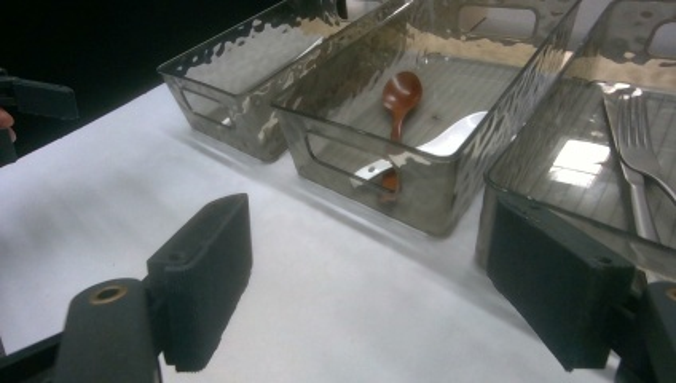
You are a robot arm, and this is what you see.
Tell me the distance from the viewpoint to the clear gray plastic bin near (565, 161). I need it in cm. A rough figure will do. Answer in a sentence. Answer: From where the picture was taken, the clear gray plastic bin near (565, 161) is about 27 centimetres away.
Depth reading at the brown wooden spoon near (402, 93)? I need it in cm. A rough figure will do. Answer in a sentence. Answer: The depth at the brown wooden spoon near (402, 93) is 35 centimetres.
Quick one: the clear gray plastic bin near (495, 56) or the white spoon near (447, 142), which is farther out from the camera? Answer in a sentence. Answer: Of the pair the white spoon near (447, 142) and the clear gray plastic bin near (495, 56), the one farther out is the clear gray plastic bin.
